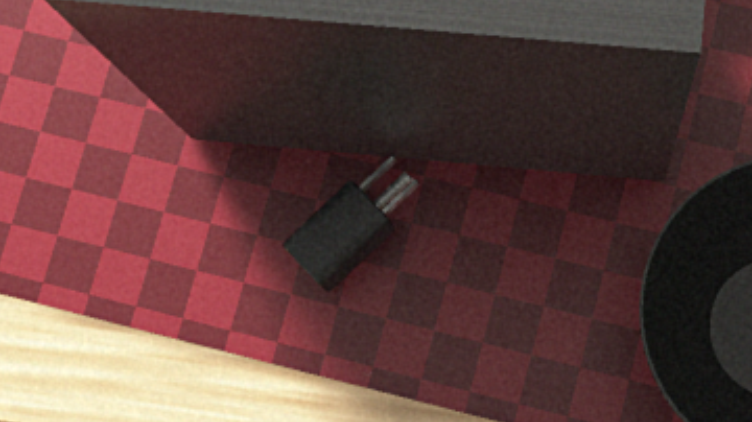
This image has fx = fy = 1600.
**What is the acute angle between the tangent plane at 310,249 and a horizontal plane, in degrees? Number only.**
0

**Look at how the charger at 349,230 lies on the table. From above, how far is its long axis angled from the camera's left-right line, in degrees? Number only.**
43

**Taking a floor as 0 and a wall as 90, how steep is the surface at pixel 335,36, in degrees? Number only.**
90

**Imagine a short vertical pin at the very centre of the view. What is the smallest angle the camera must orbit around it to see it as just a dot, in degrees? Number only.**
12

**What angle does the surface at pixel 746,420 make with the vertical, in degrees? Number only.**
43

